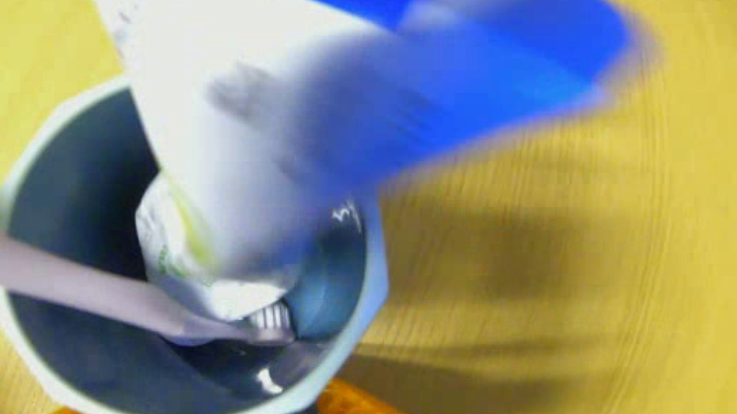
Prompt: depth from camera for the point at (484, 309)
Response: approximately 201 millimetres

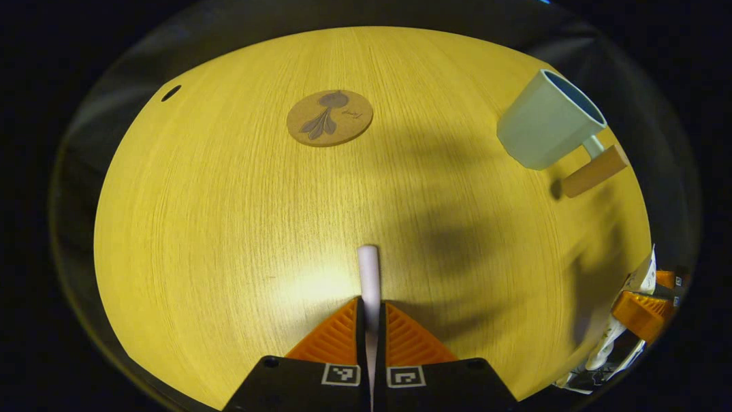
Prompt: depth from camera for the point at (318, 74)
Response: approximately 216 millimetres

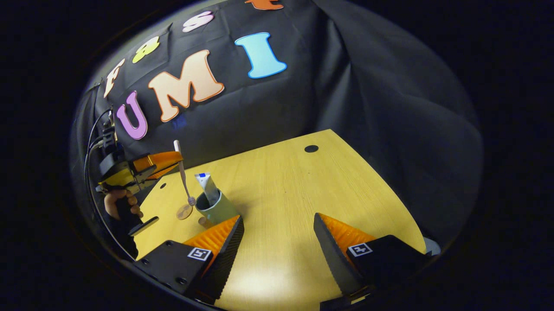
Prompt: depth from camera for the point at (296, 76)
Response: approximately 503 millimetres

